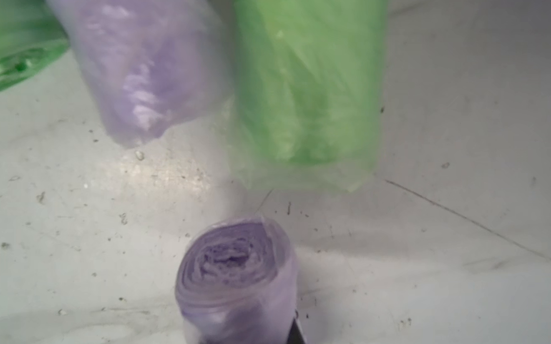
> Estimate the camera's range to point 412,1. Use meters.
About 0.088 m from the camera.
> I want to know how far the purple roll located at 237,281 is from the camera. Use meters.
I'd say 0.071 m.
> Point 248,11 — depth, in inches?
That's 2.5 in.
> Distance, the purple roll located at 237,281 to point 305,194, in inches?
Straight line: 1.9 in.
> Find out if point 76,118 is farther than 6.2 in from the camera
No.
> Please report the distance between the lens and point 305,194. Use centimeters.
11.1 cm or so.
